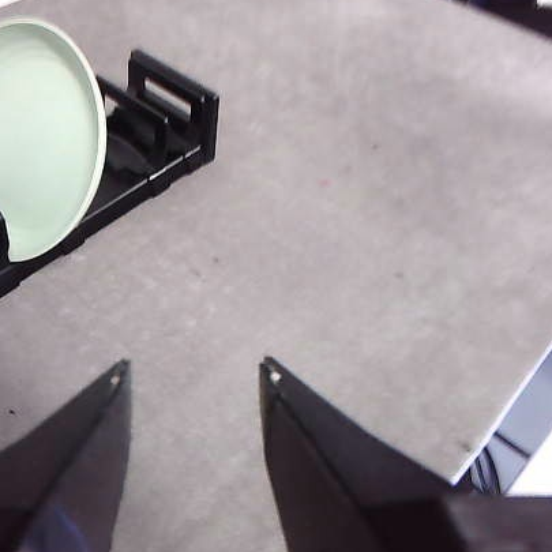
How much reach is still needed along the approach axis to get level with the rack at pixel (0, 254)?
A: 364mm
B: 47mm
C: 185mm
D: 93mm

A

